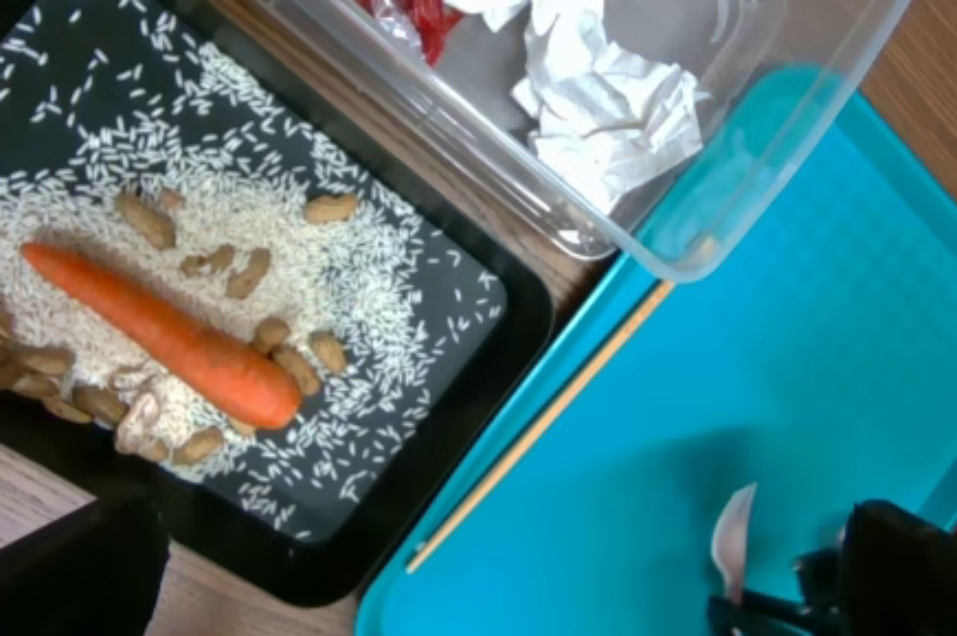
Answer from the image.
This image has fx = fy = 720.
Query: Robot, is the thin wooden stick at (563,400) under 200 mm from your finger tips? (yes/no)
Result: no
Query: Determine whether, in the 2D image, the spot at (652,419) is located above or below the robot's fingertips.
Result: above
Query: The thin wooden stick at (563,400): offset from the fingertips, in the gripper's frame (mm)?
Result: right: 31 / down: 156 / forward: 242
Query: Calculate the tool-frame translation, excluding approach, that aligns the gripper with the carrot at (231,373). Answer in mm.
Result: left: 118 / down: 102
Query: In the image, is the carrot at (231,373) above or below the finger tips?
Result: above
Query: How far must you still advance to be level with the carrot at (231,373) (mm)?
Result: 185
